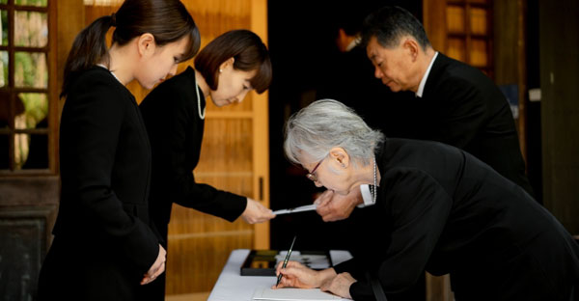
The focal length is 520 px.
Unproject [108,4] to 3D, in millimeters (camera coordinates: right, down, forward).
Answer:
(-1118, -903, 3203)

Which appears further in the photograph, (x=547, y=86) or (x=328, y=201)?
(x=547, y=86)

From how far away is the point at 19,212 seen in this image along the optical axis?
9.39ft

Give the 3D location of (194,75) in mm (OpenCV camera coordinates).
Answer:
(-375, -295, 2043)

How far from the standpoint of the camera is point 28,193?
9.67ft

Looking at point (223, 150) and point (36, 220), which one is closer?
point (36, 220)

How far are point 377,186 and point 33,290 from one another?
2235 mm

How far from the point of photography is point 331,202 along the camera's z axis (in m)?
2.09

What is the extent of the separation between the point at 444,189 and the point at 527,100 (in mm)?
2662

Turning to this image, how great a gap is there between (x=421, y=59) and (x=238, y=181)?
1.64 meters

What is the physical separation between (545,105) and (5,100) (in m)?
3.38

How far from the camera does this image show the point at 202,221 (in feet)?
11.3

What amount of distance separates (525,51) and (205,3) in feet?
7.32

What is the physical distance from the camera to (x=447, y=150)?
4.62 ft

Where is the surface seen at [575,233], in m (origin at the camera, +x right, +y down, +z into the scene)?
(1.94, 0.57, 3.52)

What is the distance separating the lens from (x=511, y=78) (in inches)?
144

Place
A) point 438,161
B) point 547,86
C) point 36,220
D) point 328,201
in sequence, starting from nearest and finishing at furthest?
point 438,161
point 328,201
point 36,220
point 547,86

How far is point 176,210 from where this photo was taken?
3.40 metres

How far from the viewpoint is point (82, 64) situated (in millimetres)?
1351

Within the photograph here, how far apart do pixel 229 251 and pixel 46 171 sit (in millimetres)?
1245

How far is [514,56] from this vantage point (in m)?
3.64

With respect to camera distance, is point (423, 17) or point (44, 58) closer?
point (44, 58)

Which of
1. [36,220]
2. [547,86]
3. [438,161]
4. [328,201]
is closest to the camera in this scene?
[438,161]
